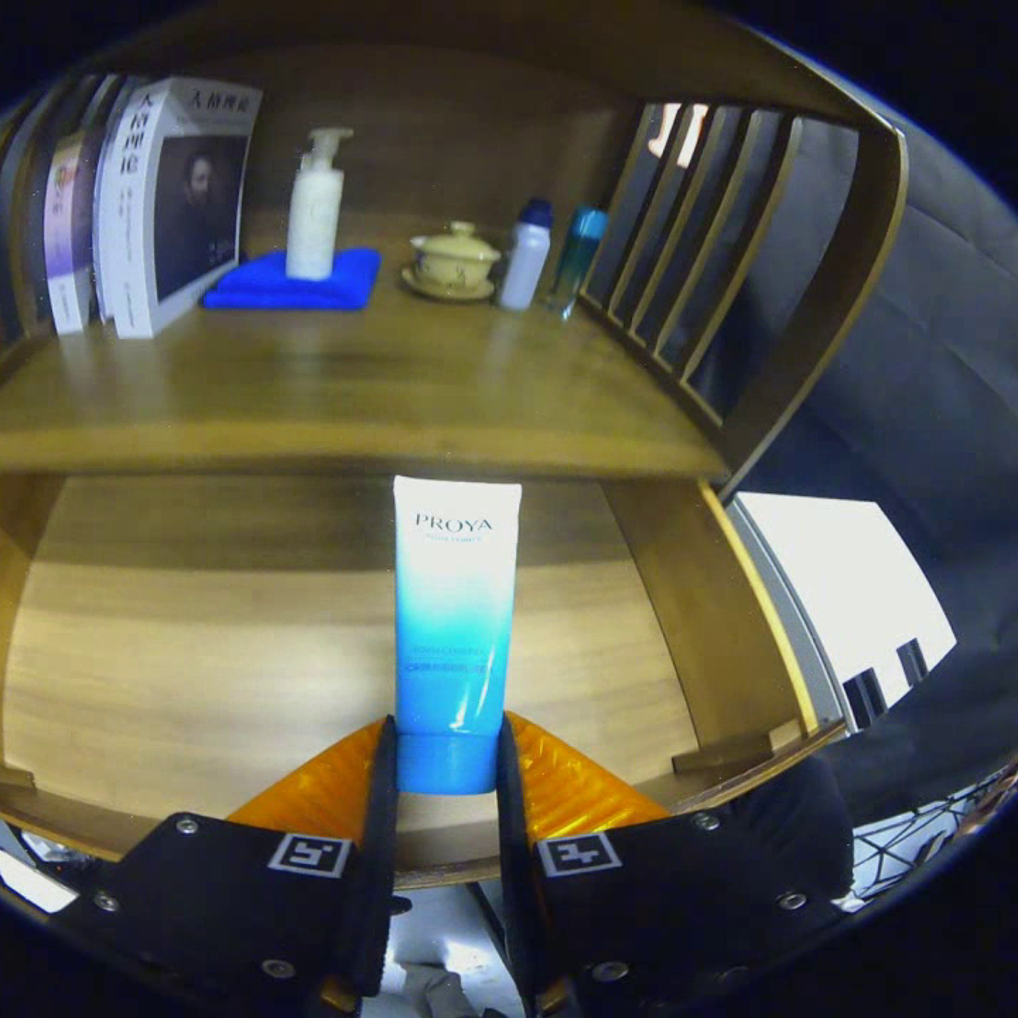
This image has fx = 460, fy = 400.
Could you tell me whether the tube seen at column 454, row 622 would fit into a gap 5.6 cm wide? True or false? true
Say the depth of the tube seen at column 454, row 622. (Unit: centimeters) 12.5 cm
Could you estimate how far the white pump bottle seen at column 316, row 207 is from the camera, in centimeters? 28.4 cm
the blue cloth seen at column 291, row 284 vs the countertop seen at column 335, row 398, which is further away the blue cloth
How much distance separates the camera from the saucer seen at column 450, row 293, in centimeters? 36.1 cm
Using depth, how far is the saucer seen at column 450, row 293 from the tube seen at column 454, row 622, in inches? 14.1 in
